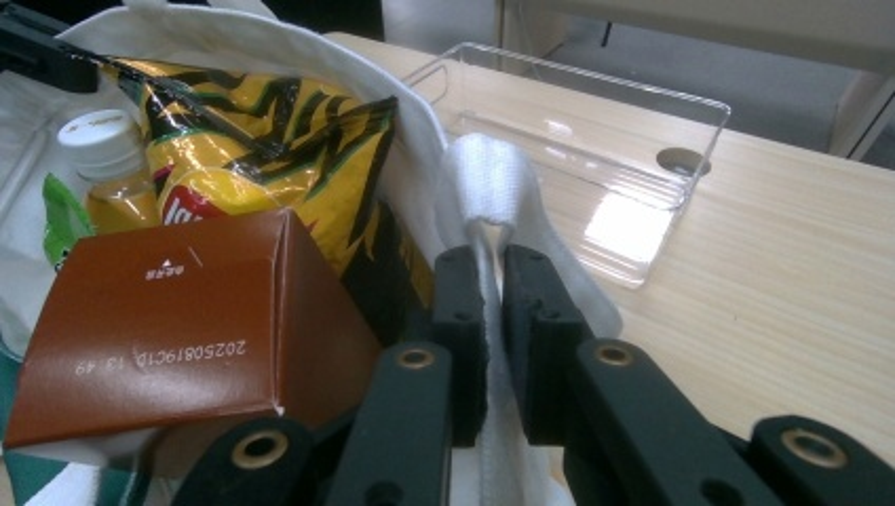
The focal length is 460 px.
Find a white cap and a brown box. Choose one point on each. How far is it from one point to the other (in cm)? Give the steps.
White cap: pixel (98, 138), depth ≈ 18.7 cm
Brown box: pixel (203, 334), depth ≈ 10.2 cm
Gap across the image ≈ 11.0 cm
Depth gap = 18.7 - 10.2 = 8.5 cm
Straight-line distance = √(gap across the image² + depth gap²) = √(11.0² + 8.5²) = 13.9 cm
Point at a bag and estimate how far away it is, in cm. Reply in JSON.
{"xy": [459, 186], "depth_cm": 11.7}
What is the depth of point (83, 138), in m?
0.19
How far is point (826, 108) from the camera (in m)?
1.71
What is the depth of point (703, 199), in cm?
40.1
